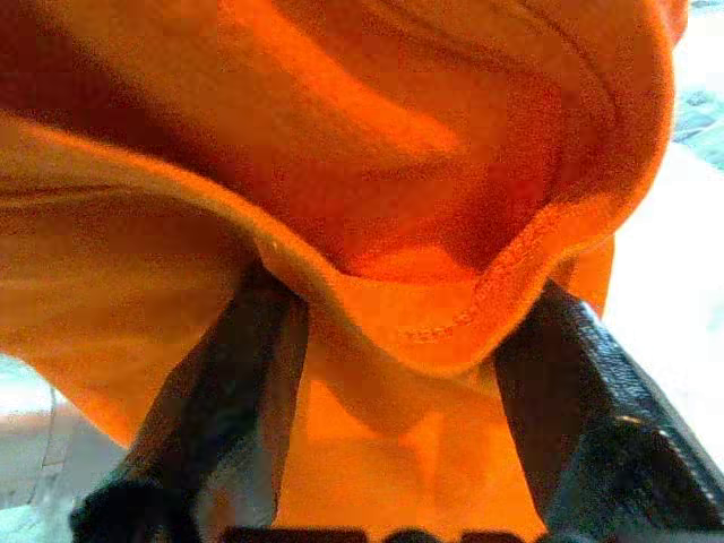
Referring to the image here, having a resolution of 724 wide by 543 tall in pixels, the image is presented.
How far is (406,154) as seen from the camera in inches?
2.95

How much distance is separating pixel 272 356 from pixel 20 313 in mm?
57

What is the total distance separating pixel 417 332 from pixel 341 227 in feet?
0.08

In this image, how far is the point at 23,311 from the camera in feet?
0.28

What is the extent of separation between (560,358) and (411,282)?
2.9cm

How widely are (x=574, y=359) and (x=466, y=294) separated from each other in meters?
0.02

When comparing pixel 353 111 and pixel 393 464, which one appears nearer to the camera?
pixel 353 111

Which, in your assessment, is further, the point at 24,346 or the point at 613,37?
the point at 24,346

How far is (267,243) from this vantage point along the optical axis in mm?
69

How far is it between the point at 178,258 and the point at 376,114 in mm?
45

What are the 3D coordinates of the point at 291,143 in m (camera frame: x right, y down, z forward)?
(-0.011, -0.020, 0.072)

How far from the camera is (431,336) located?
0.07m

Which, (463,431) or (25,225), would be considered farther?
(463,431)

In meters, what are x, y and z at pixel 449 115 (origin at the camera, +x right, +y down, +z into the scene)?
(0.014, -0.024, 0.073)

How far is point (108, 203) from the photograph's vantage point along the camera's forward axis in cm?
7.8

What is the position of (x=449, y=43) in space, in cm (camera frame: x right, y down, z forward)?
(1.2, -3.1, 6.3)

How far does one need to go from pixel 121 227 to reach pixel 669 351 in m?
0.76

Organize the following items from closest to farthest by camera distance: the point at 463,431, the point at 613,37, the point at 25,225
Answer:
the point at 613,37 < the point at 25,225 < the point at 463,431

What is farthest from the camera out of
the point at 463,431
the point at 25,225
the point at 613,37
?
the point at 463,431

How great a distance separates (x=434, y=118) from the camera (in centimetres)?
7.4

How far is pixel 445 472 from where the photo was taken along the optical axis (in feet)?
0.35

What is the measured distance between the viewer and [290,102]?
2.42 inches

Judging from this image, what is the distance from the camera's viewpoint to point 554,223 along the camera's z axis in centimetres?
6.9
